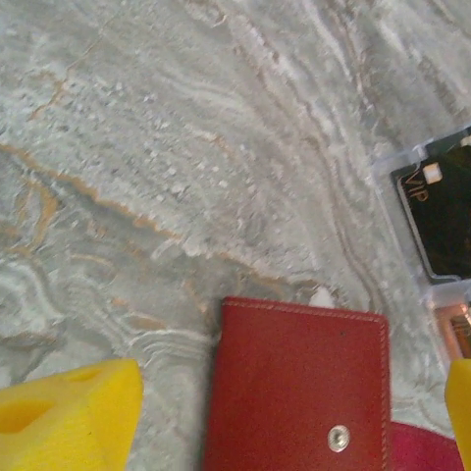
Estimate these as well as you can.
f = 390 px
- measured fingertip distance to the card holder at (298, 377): 6.4 cm
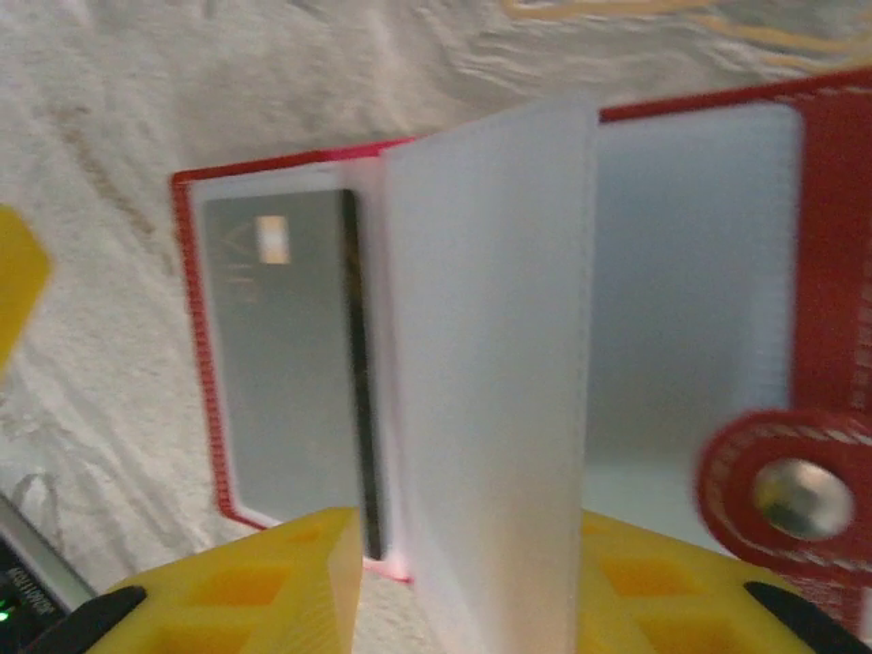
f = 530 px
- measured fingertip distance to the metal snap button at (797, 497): 5.4 cm
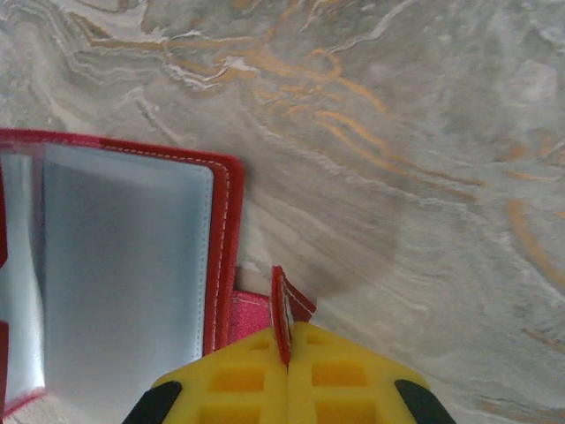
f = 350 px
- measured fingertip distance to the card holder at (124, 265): 5.7 cm
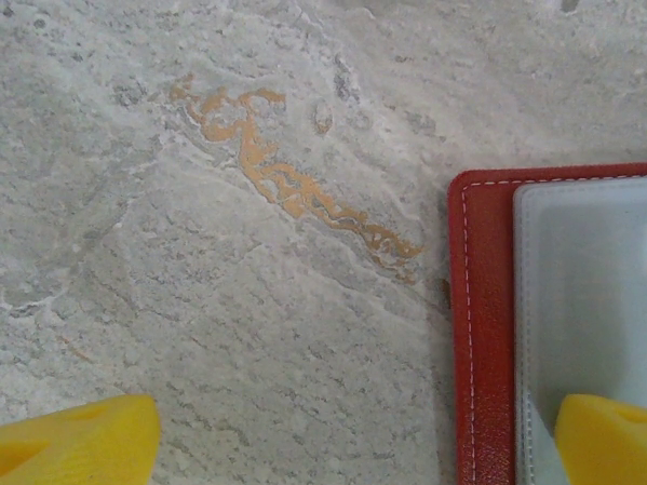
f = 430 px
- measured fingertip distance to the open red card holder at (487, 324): 3.7 cm
